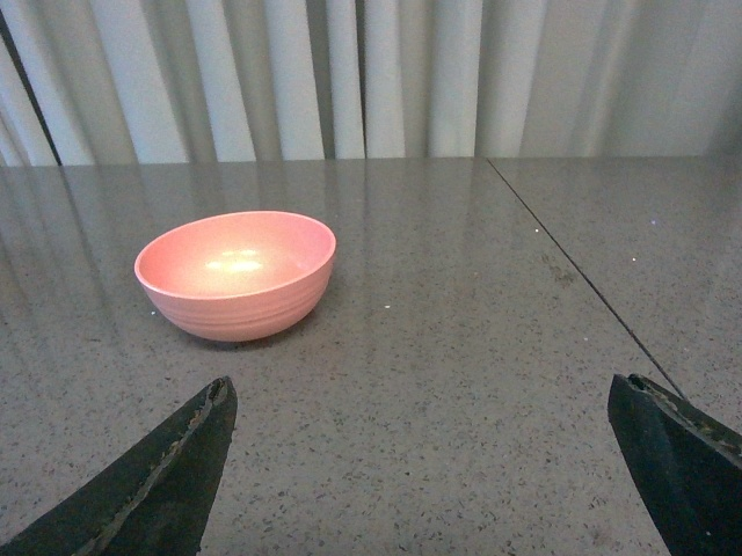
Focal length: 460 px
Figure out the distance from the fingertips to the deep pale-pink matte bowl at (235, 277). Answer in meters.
0.319m
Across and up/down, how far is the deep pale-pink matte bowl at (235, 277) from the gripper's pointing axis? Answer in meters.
left: 0.124m, then down: 0.122m
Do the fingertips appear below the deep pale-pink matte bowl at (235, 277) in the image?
yes
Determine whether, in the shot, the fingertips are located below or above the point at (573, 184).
below
